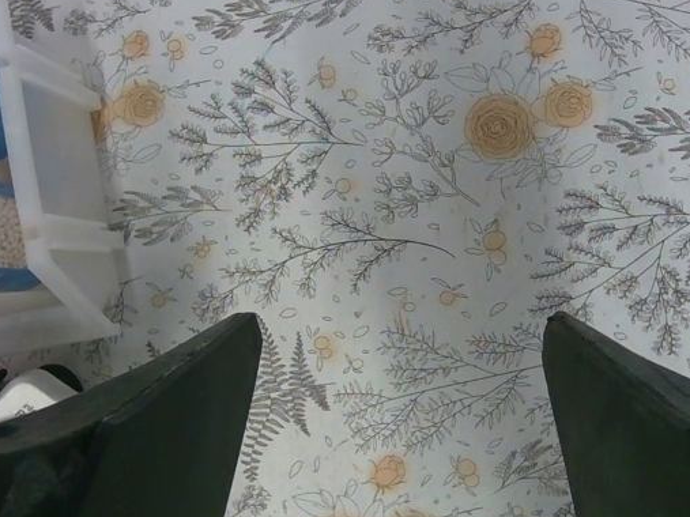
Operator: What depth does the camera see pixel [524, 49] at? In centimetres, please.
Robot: 33.2 cm.
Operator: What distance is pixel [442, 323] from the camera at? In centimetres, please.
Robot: 33.8 cm.
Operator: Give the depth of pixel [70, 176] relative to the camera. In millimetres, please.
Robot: 345 mm.
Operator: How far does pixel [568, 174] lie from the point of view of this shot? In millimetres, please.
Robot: 324 mm.
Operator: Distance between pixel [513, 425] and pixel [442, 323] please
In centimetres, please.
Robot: 7.0 cm.
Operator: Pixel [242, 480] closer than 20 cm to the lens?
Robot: No.
